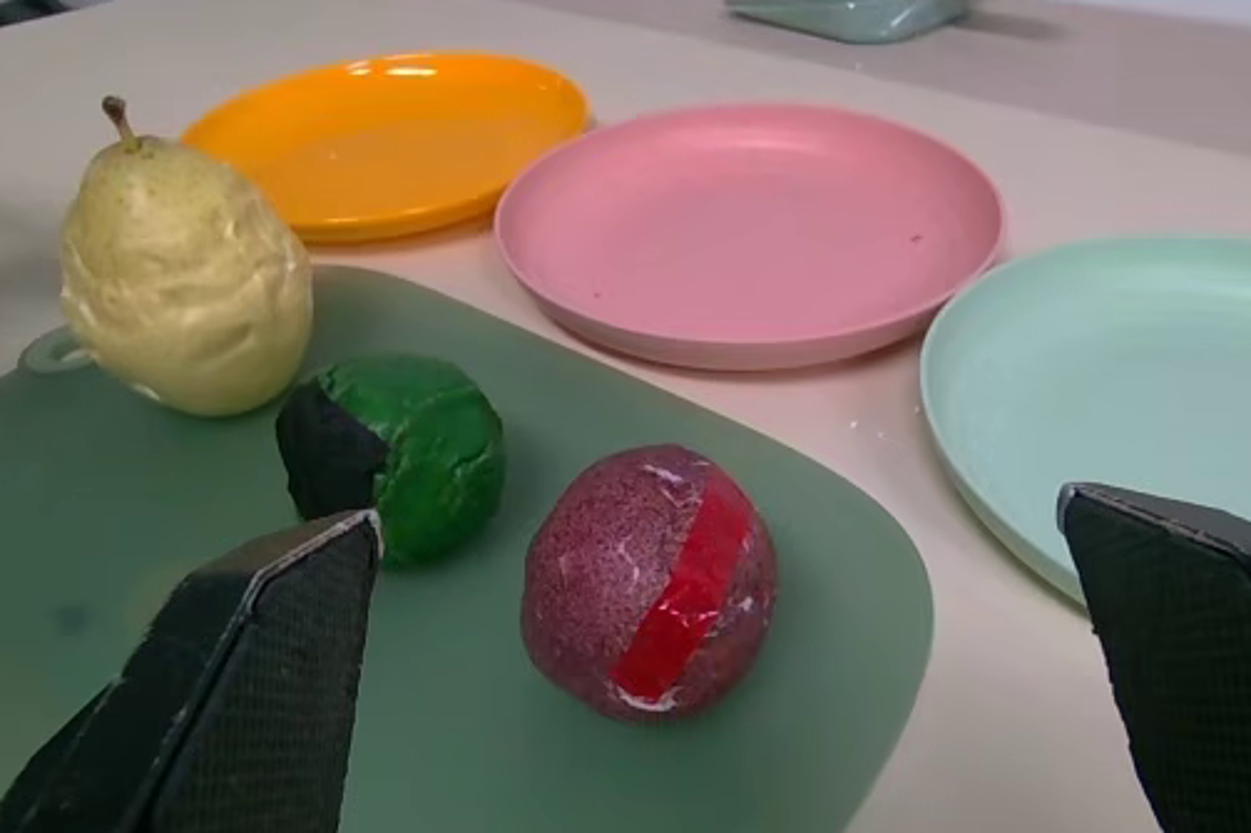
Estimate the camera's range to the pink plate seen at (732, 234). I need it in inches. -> 15.8 in
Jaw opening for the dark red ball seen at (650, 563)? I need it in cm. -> 5.2 cm
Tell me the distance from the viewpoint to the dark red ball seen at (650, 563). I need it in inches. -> 7.7 in
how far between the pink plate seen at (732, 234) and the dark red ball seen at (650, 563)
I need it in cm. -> 23.8 cm
